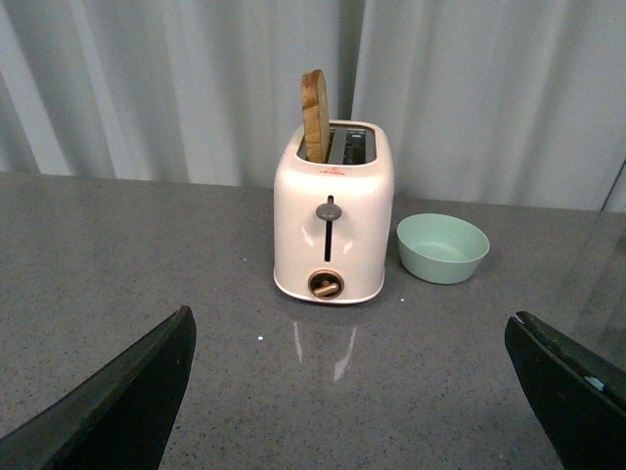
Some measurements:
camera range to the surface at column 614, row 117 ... 23.6 inches.
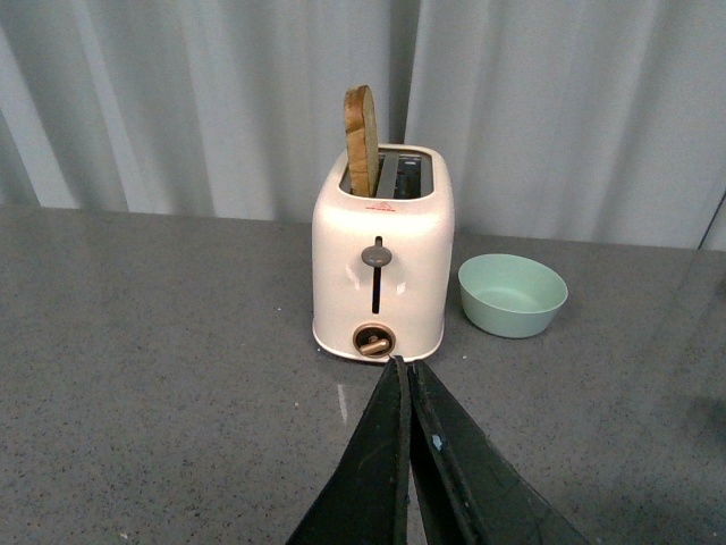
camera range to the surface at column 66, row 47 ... 24.1 inches.
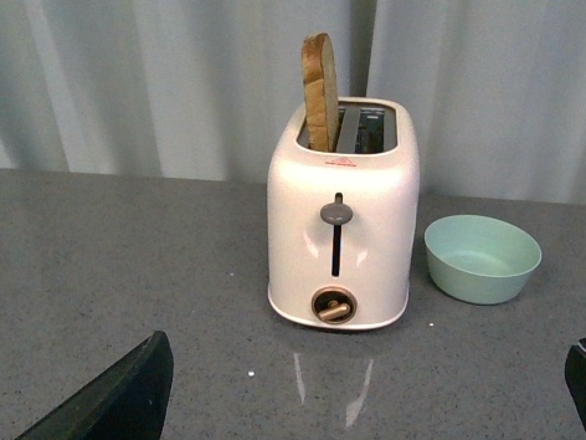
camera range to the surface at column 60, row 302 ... 19.5 inches.
